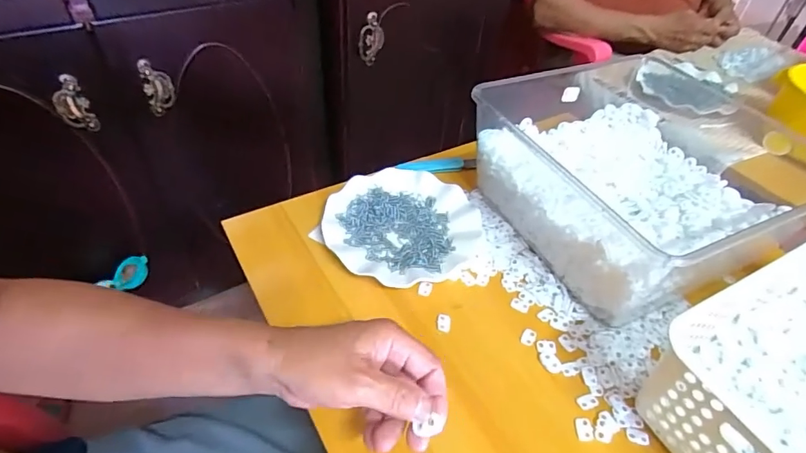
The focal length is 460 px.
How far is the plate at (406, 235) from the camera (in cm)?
54.5
